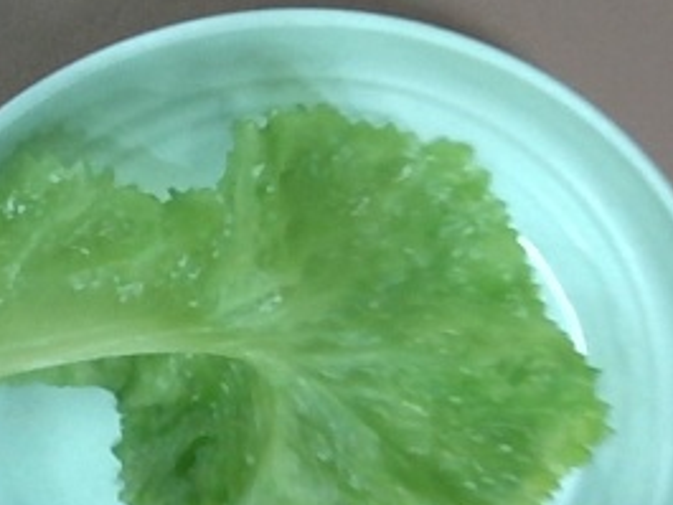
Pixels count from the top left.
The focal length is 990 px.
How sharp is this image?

Somewhat soft and blurry

I want to know how far the surface at column 339, row 31 is from the camera. Use a full sentence.

The surface at column 339, row 31 lies at roughly 19.8cm from the camera.

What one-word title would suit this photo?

Lettuce

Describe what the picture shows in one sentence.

A frilly green lettuce leaf rests in a pale turquoise round dish on a brownish surface.

